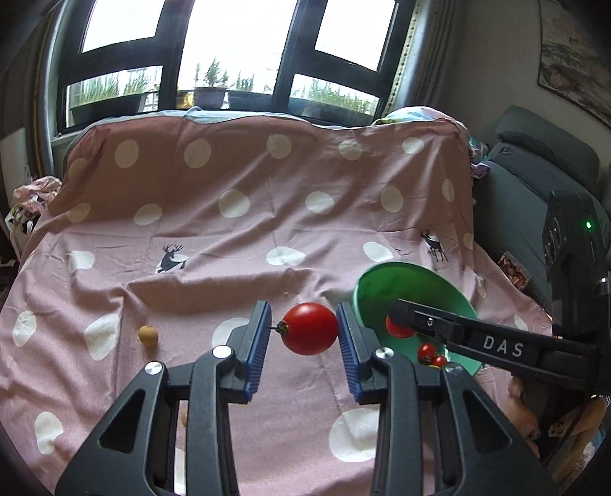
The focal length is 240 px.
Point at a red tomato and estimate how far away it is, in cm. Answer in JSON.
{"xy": [308, 329], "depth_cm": 10.4}
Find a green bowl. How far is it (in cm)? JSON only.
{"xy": [385, 283], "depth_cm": 34.5}
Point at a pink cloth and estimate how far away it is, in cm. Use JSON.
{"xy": [278, 210], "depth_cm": 48.5}
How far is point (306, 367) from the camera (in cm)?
24.6
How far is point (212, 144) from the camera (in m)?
0.477
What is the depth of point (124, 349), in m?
0.195
